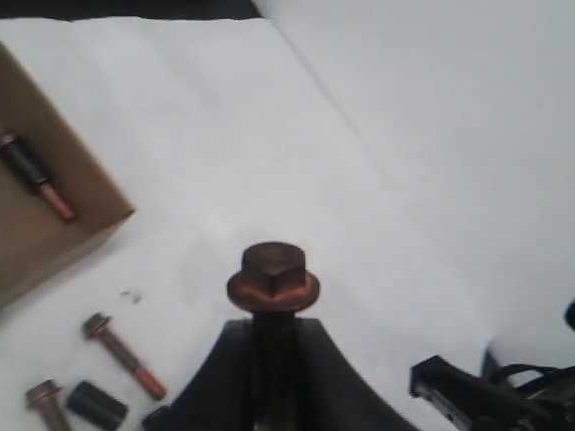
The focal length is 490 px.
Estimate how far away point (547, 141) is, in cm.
60.5
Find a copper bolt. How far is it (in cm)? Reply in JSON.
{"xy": [273, 279], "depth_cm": 9.6}
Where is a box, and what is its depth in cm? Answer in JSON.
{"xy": [95, 189], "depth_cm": 37.8}
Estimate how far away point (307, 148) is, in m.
0.735
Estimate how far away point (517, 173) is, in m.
0.628
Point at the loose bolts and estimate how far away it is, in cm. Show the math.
Position in the image: (123, 353)
Opposite edges: (88, 318), (165, 388)
Apparent size = sqrt((165 - 88)^2 + (388 - 318)^2) = 104 px
Real size ≈ 7.8 cm
Depth = focal length * real size / apparent size = 490 * 7.8 / 104 = 36.8 cm
